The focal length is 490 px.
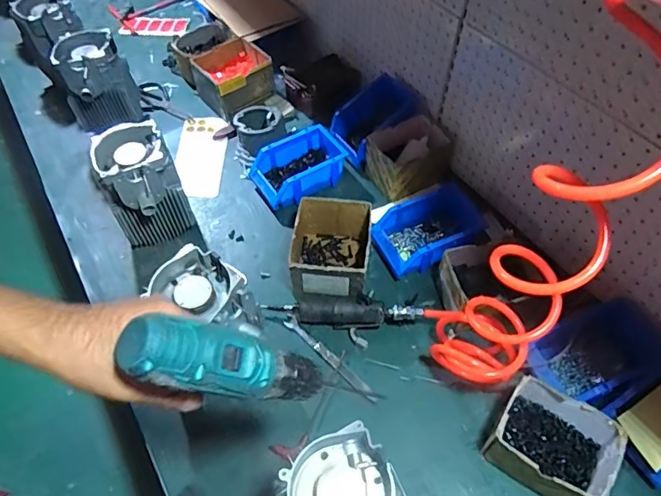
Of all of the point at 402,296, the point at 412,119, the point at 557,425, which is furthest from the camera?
the point at 412,119

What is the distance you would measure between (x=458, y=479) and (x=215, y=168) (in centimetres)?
83.6

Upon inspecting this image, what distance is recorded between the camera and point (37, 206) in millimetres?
2068

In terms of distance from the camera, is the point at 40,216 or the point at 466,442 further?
the point at 40,216

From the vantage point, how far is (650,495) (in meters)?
0.670

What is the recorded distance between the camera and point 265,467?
2.277 ft

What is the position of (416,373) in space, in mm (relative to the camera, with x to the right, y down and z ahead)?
(139, 203, 788)

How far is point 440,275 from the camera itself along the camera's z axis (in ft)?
2.719

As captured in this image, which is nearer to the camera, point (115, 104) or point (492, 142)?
point (492, 142)

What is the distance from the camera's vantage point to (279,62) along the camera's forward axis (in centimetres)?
120.7

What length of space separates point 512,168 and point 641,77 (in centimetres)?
28.7

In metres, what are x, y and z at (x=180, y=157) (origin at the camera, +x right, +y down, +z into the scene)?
(-0.351, -0.212, 1.141)

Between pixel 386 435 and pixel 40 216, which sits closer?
pixel 386 435

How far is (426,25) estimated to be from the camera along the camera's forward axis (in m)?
0.917

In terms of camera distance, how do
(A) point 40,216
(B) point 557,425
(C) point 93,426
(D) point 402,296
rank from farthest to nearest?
(A) point 40,216
(C) point 93,426
(D) point 402,296
(B) point 557,425

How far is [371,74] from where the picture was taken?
43.92 inches

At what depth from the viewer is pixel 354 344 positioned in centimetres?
81.9

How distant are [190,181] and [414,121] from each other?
537 millimetres

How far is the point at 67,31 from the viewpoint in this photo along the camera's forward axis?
3.567 ft

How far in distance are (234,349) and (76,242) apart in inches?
29.63

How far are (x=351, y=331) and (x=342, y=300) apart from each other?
5.6 centimetres

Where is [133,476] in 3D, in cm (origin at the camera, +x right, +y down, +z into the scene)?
(-56.5, 65.6, 139.3)

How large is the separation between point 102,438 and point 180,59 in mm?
1102
